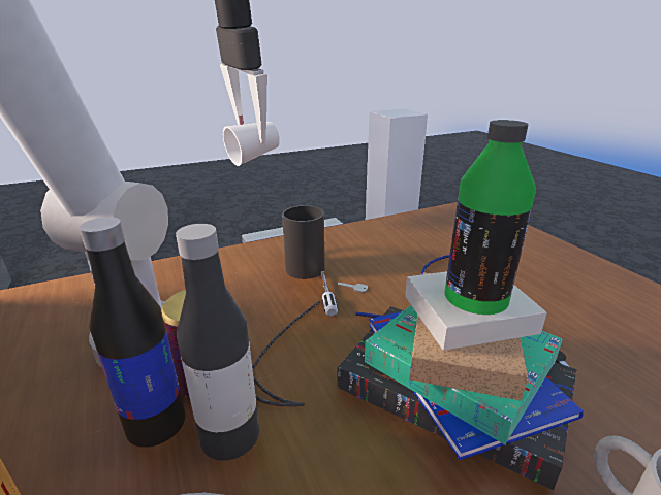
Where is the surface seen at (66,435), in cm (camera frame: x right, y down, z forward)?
(-27.2, 19.4, 42.5)

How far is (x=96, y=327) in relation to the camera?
0.352 m

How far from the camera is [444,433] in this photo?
386 millimetres

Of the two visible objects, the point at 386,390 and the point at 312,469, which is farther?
the point at 386,390

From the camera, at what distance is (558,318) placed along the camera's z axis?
599 millimetres

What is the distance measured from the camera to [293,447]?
41.2 cm

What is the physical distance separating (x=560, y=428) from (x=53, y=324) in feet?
2.133

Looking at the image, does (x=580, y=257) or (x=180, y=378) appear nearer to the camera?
(x=180, y=378)

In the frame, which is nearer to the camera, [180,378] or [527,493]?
[527,493]

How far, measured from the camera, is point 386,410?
0.450m

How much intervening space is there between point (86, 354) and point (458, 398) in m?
0.461

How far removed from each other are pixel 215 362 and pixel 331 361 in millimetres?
207

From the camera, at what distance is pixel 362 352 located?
48.8 cm

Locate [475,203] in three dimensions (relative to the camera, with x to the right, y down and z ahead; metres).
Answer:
(0.124, -0.037, 0.351)

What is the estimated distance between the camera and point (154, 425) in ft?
1.323

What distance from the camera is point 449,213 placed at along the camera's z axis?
95.2cm

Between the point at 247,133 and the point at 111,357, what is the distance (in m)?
0.474
